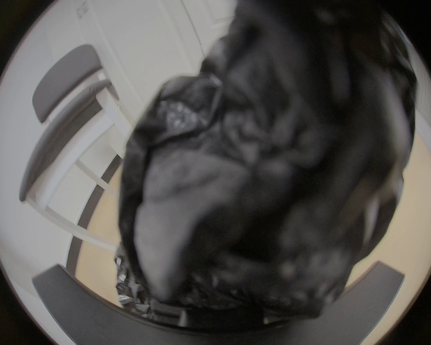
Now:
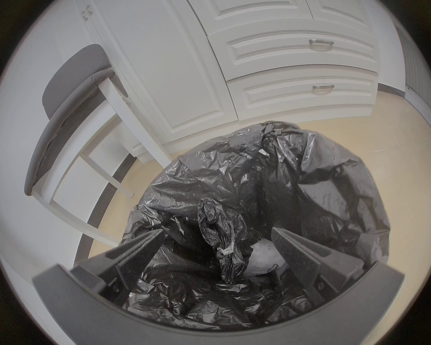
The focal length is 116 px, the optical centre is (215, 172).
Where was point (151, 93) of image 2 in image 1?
[142, 96]
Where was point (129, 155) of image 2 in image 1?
[117, 156]
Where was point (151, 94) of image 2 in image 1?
[142, 97]
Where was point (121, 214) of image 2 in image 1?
[111, 216]
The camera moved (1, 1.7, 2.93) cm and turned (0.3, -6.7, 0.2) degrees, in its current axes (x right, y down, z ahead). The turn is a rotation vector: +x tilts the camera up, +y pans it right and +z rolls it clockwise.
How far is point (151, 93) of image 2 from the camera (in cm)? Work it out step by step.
In image 1: (142, 96)
Lens distortion: too large to triangulate
Depth by eye ≈ 42.9 cm
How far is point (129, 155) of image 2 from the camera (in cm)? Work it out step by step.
In image 1: (117, 156)
Lens distortion: too large to triangulate
Depth by eye ≈ 93.5 cm
